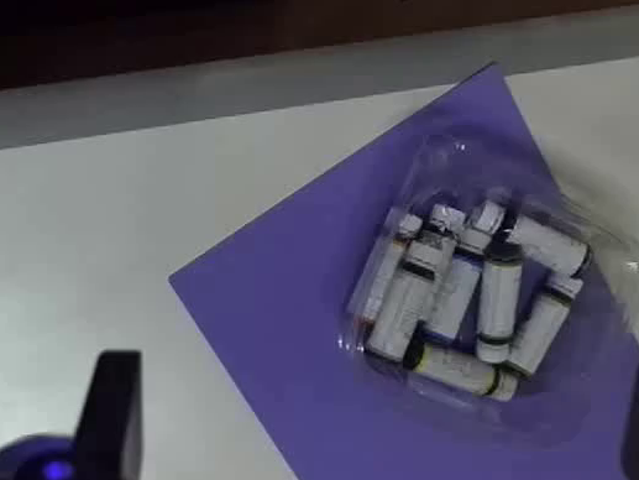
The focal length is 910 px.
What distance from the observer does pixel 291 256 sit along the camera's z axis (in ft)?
1.96

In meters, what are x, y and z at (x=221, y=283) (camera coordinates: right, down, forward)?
(-0.064, 0.029, 0.585)

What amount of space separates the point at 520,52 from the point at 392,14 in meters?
0.80

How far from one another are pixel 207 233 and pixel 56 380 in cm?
13.4

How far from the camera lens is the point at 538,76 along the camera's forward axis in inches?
25.08

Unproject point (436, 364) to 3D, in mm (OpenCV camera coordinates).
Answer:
(76, 83, 609)

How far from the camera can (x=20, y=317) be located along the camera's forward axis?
21.48 inches

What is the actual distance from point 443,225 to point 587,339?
0.16 meters

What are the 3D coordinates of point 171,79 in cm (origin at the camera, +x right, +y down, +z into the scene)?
(-9.3, -9.9, 56.2)

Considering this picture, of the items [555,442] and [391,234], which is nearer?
[391,234]

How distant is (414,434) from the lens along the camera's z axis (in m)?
0.64

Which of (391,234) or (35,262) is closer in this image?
(35,262)

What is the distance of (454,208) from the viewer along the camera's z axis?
593 millimetres

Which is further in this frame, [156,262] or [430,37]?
[430,37]

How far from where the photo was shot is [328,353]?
614mm

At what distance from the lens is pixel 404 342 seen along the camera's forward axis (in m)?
0.60

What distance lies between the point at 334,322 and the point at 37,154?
0.731 ft

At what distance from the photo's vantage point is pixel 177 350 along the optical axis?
580mm

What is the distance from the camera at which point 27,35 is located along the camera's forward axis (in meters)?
1.23

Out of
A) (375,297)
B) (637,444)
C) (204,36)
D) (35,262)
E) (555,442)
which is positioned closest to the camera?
(637,444)

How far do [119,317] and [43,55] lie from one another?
78.4 centimetres

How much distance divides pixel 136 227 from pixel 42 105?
9.3 centimetres

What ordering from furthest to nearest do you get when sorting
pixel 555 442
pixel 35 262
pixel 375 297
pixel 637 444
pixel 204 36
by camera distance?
pixel 204 36 > pixel 555 442 > pixel 375 297 > pixel 35 262 > pixel 637 444
